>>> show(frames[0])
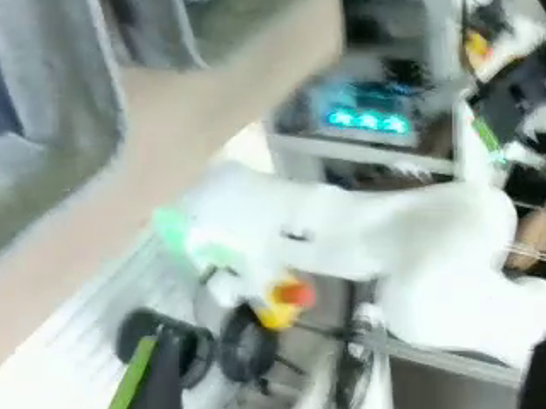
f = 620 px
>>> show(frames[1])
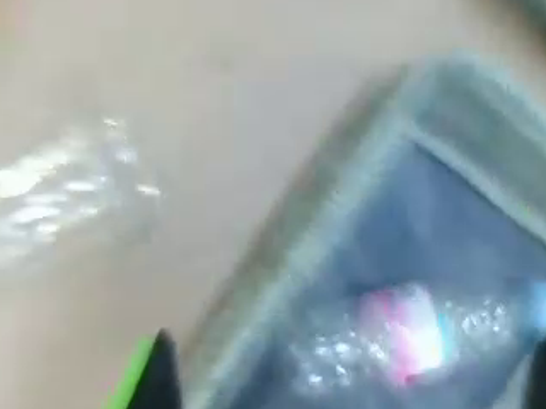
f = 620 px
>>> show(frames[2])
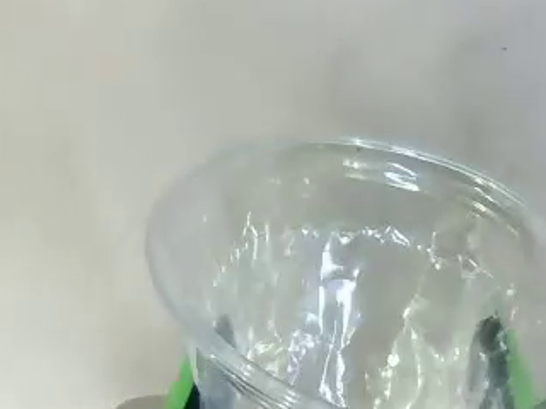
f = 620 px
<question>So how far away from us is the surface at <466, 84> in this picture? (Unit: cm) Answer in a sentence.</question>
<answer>It's 14.4 centimeters away.</answer>
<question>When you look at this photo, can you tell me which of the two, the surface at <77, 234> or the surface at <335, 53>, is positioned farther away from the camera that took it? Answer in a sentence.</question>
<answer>That's the surface at <77, 234>.</answer>
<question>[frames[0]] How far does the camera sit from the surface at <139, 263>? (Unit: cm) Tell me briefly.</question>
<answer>About 76.9 centimeters from the camera.</answer>
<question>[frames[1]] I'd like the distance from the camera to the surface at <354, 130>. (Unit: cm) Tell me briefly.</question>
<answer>36.2 centimeters or so.</answer>
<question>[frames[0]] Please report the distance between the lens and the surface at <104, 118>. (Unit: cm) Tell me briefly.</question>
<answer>Looks like 40.1 centimeters.</answer>
